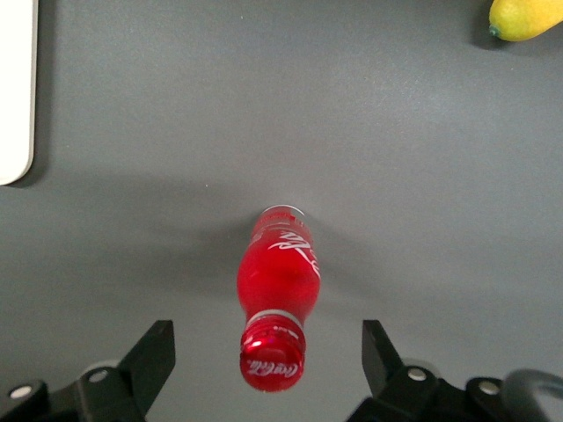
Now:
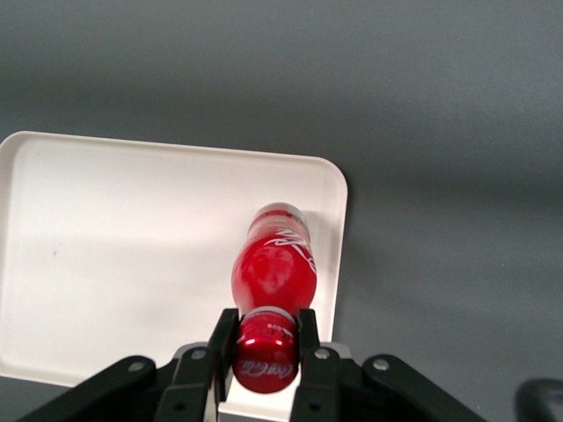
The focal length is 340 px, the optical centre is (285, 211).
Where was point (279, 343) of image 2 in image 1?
moved
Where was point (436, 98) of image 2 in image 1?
out of view
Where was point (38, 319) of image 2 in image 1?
out of view
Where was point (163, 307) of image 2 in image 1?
out of view
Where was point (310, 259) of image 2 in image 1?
moved
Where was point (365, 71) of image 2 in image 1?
out of view
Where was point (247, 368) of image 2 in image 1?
moved
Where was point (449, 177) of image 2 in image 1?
out of view
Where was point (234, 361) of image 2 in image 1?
on the gripper
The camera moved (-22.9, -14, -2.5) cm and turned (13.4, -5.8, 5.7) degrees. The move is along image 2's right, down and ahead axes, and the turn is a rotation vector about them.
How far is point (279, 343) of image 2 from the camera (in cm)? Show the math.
Match in image 1: it moved, so can't triangulate
Depth ≈ 12.1 cm
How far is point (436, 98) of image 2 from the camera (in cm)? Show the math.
Match in image 1: out of view, so can't triangulate
Depth ≈ 33.6 cm
